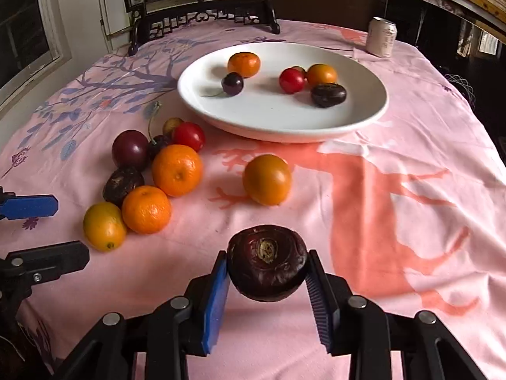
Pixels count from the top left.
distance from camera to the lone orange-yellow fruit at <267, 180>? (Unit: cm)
16.6 centimeters

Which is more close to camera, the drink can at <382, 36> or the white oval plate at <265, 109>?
The white oval plate

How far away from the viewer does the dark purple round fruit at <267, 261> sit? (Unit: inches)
4.3 inches

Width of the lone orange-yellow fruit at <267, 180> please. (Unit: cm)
3.6 centimeters

